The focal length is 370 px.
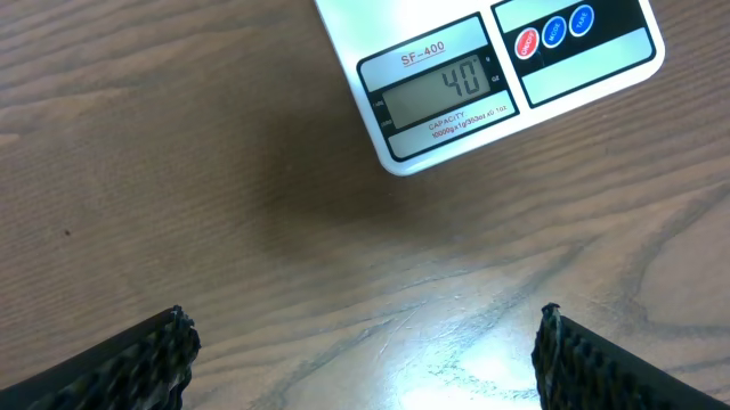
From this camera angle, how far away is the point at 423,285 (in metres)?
0.196

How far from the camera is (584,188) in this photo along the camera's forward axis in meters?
0.193

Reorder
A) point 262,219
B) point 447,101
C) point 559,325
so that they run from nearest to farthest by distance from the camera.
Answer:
point 559,325 → point 447,101 → point 262,219

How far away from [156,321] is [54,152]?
20.2 centimetres

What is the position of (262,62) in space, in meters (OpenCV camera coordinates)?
(-0.061, -0.083, 0.213)

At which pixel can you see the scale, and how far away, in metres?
(456, 92), 0.186 metres

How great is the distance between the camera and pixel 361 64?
0.614ft

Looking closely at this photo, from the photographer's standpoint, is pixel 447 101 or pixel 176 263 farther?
pixel 176 263

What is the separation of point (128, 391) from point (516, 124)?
0.183m

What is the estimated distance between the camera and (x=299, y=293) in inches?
7.93

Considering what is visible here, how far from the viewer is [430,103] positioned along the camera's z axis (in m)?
0.186

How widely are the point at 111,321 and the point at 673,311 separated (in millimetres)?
302

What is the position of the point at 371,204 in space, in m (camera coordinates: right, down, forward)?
(0.002, -0.001, 0.202)

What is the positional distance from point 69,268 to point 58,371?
193mm

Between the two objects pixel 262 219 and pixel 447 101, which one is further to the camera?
pixel 262 219

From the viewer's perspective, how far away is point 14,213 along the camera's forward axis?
21.9 centimetres

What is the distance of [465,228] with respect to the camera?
0.197 meters

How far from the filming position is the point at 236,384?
20.1 centimetres
